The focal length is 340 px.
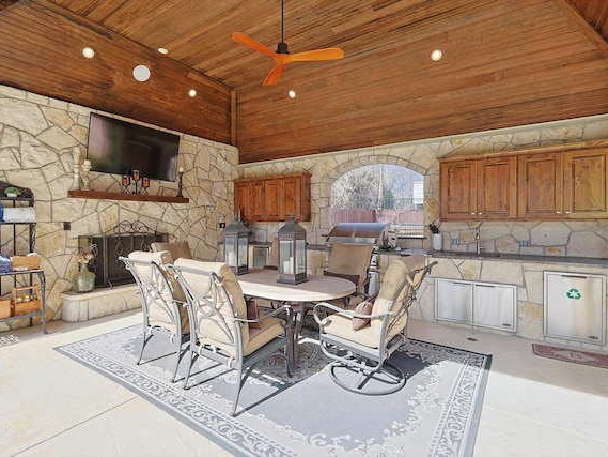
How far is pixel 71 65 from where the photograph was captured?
4.41m

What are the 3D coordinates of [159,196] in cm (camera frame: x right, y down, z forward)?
(-237, -53, 546)

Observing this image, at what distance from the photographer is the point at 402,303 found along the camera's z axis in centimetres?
260

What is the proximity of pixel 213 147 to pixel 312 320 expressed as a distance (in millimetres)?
4015

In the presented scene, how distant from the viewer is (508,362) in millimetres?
3287

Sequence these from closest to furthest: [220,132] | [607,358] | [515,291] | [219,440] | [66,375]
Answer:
[219,440] < [66,375] < [607,358] < [515,291] < [220,132]

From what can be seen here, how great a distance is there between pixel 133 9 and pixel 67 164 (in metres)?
2.19

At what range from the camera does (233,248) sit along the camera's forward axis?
361 centimetres

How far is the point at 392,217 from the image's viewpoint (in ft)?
27.0

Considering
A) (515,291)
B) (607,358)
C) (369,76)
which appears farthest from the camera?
(369,76)

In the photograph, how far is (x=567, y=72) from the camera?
3.96m

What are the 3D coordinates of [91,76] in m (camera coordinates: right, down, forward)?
(-2.98, -2.13, 4.64)

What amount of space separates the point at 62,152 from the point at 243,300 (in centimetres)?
386

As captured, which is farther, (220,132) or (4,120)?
(220,132)

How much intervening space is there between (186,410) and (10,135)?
4008 mm

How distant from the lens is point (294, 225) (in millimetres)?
3130

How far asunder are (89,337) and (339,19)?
4.86m

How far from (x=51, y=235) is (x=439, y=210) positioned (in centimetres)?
533

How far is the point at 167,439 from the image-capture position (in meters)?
2.06

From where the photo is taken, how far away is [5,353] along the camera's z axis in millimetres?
3278

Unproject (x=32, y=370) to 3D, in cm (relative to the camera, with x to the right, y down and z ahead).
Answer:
(-242, 126, 293)

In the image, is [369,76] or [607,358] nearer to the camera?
[607,358]

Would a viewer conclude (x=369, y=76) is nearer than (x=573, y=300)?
No
